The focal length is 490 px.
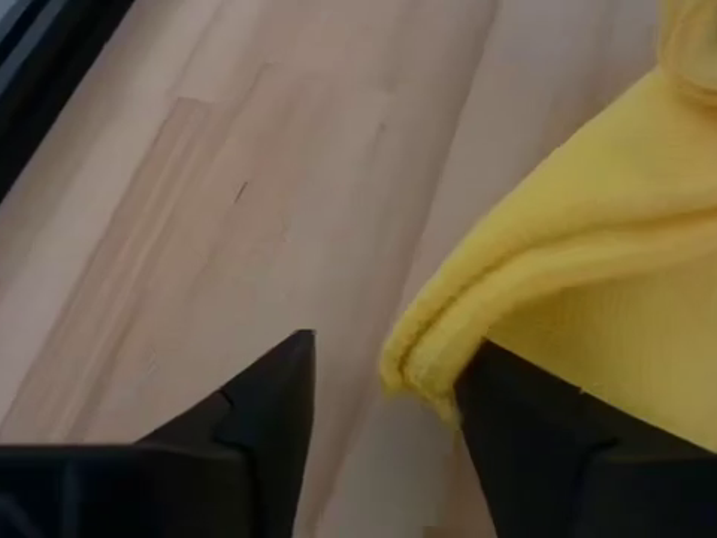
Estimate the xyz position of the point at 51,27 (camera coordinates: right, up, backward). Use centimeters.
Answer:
(-10.1, 7.9, -15.6)

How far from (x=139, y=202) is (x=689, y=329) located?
5.89 inches

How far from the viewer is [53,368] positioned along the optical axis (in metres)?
0.131

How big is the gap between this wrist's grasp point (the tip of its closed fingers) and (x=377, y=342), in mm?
15

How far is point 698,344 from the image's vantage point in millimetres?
107

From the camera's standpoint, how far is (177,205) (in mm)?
145

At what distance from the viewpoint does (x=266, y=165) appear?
0.146 metres

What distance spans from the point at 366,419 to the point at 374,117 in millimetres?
88

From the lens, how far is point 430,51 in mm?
154

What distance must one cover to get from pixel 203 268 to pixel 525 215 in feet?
0.285

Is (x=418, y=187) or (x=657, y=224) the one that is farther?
(x=418, y=187)

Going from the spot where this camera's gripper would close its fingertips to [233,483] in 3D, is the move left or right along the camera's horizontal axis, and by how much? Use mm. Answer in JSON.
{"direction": "left", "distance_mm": 22}

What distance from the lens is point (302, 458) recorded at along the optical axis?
0.094 metres

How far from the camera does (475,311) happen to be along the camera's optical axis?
0.095 meters

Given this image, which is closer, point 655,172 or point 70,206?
point 655,172

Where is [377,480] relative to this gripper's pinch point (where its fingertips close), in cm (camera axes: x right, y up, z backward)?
(-0.4, -3.0, -0.3)

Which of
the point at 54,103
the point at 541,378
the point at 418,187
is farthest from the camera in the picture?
the point at 54,103

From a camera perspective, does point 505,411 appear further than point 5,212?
No

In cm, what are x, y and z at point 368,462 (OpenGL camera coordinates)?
(0.2, -4.6, -11.4)

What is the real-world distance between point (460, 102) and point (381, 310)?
6.9cm

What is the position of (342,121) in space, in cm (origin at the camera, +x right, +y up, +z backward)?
(-0.5, 4.5, -14.9)

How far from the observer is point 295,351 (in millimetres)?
91

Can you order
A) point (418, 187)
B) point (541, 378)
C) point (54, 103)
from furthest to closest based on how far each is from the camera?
point (54, 103) → point (418, 187) → point (541, 378)

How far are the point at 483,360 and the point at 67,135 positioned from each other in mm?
152

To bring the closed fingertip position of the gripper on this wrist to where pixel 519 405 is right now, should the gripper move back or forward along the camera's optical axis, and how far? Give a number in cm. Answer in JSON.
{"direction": "back", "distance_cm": 3.4}

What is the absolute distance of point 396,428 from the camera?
0.116 m

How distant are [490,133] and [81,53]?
14.1 cm
